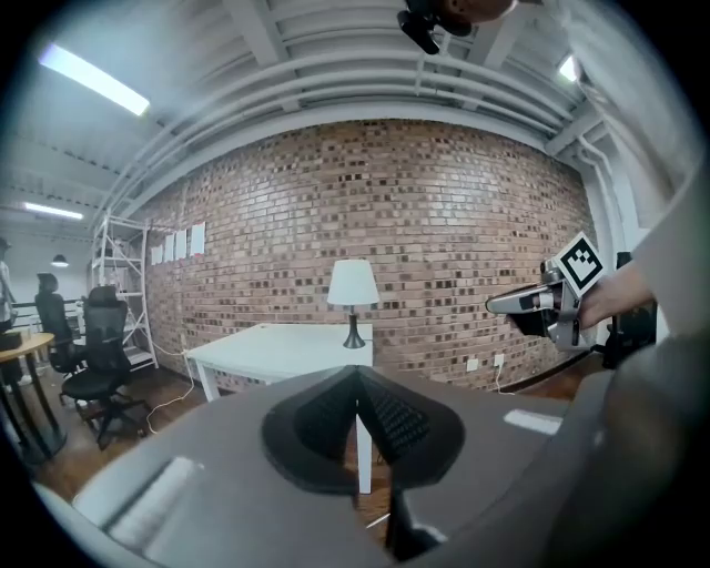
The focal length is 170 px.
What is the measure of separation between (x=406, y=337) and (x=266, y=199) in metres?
1.44

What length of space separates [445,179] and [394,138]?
1.696ft

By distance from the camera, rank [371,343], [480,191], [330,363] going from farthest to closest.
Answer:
[480,191] > [371,343] > [330,363]

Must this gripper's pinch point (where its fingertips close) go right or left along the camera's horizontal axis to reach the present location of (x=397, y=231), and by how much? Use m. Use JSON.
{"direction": "right", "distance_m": 0.285}

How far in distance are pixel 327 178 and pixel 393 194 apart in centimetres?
48.6

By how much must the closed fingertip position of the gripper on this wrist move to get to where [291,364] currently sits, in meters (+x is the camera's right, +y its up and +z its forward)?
(-0.227, -0.238, 0.425)

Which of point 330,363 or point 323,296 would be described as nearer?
point 330,363

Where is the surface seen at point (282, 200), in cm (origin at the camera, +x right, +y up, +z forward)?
(-52.8, 61.4, 111.6)

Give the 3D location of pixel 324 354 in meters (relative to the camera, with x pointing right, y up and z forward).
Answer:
(-0.113, -0.285, 0.621)

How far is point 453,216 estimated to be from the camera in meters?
1.02

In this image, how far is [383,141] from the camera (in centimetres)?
105.5

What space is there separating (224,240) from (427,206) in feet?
5.22

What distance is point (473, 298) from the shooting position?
1.01 m

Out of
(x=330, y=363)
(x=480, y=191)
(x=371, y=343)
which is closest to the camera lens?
(x=330, y=363)

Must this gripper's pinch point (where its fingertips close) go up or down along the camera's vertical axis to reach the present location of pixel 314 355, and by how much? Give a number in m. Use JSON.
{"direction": "down", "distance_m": 0.232}

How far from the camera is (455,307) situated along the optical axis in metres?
1.02

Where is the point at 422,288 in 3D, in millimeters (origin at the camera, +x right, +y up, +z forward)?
(450, -43, 1040)

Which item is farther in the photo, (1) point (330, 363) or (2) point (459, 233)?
(2) point (459, 233)

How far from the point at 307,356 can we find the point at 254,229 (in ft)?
3.45

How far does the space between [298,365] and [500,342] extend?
55.13 inches

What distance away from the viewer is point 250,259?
1140 mm

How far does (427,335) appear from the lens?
103.7cm

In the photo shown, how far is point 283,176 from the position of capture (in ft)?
3.66

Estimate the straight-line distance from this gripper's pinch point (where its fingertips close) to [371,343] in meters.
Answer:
0.65

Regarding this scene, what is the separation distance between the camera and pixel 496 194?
0.98 metres

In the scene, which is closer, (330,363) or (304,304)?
(330,363)

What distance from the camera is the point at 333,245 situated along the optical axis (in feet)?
3.56
